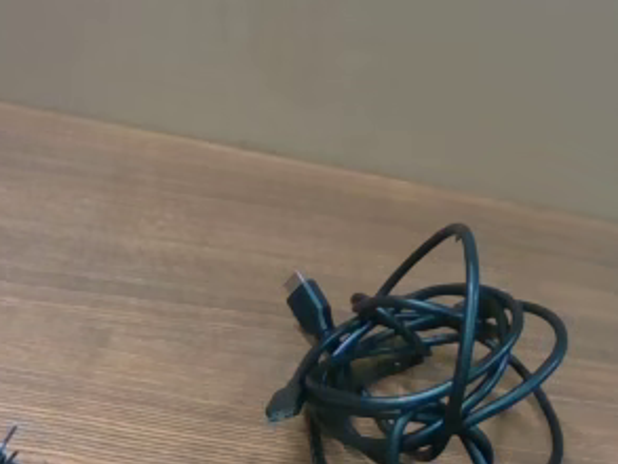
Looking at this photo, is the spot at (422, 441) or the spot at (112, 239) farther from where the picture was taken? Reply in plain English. The spot at (112, 239), it's more distant.
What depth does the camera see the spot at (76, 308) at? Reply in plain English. 383 millimetres from the camera.
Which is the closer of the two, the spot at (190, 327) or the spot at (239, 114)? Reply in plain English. The nearer one is the spot at (190, 327).
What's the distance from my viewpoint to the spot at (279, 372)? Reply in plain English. Approximately 368 millimetres.
